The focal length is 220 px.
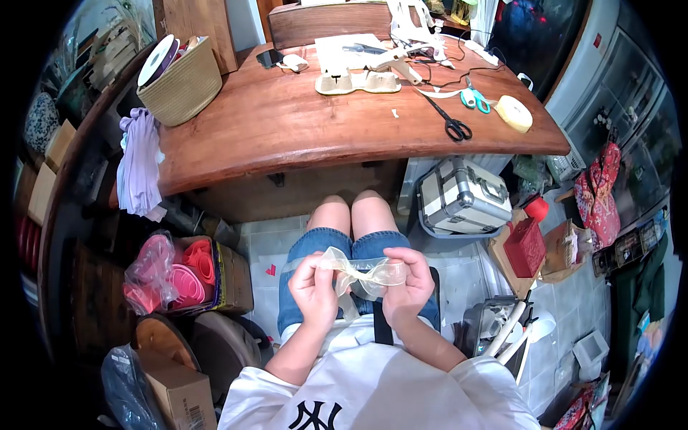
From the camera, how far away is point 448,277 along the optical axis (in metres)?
1.037

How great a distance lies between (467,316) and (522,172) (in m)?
0.729

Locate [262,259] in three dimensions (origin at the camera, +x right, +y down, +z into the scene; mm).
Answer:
(-478, 283, 1072)

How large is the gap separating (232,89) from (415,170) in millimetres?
722

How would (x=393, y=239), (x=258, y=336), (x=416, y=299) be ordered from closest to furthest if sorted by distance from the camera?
(x=416, y=299) → (x=393, y=239) → (x=258, y=336)

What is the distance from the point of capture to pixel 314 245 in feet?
1.755

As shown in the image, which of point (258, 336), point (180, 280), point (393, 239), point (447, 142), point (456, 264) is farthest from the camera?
point (456, 264)

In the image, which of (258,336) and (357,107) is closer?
(357,107)

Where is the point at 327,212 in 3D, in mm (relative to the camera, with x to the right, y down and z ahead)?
(-69, 17, 591)

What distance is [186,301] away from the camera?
1.962 feet

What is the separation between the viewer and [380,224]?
0.583m

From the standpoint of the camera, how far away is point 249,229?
3.770 ft

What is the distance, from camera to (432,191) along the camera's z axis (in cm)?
72.0

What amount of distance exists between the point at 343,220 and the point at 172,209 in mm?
926

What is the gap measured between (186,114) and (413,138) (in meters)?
0.656

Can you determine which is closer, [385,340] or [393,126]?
[385,340]

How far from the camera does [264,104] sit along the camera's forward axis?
0.495m

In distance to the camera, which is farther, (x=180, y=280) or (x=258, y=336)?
(x=258, y=336)

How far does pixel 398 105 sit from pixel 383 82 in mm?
78

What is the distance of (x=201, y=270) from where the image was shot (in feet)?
2.421

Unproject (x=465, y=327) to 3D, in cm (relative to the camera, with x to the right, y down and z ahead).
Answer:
(54.1, 58.9, 85.4)

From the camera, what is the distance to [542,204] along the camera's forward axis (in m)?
1.013

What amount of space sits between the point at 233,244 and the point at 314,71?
0.986 m
